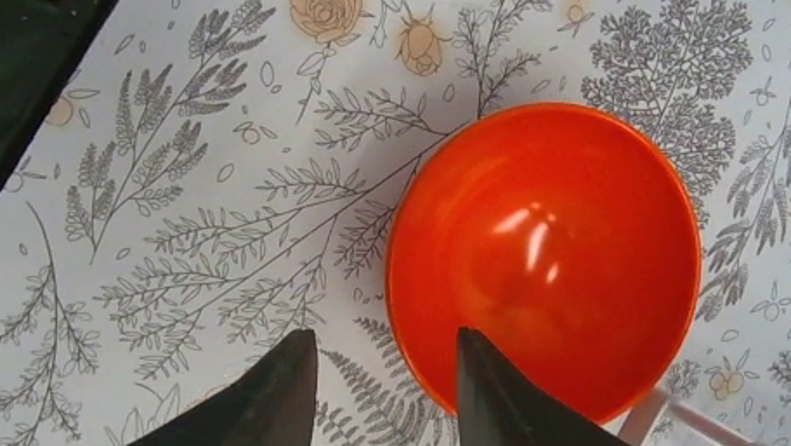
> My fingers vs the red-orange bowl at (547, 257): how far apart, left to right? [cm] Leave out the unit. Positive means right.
6.0
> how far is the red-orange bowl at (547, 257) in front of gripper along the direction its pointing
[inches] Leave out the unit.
3.3
